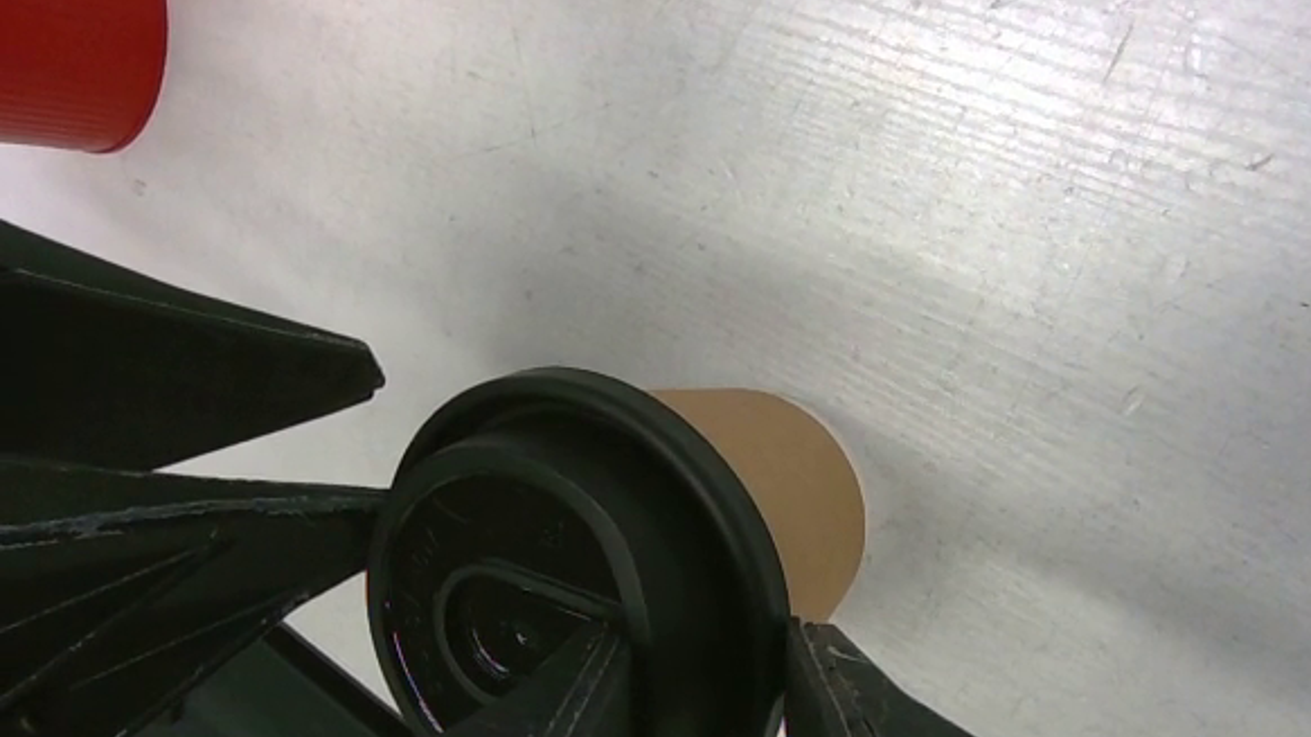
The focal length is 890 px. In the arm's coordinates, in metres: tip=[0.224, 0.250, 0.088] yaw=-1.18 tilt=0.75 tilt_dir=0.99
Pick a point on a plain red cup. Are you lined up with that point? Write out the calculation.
Plain red cup: at (82, 16)
Where the gripper would land, going straight down: (773, 551)
Gap right in the picture: about -0.272 m
Gap up in the picture: about 0.132 m
Picture right, in the arm's axes = (cos(yaw), sin(yaw)) = (cos(-1.18), sin(-1.18)) = (0.381, -0.925)
Picture up, in the arm's axes = (-sin(yaw), cos(yaw)) = (0.925, 0.381)
Move = gap right * picture right + gap up * picture up = -0.272 * (0.381, -0.925) + 0.132 * (0.925, 0.381) = (0.018, 0.302) m
Target = tip + move = (0.224, 0.250) + (0.018, 0.302) = (0.242, 0.552) m
Length of the move = sqrt(0.018^2 + 0.302^2) = 0.303 m
Lined up (within 0.02 m)? 0.303 >= 0.02, so no
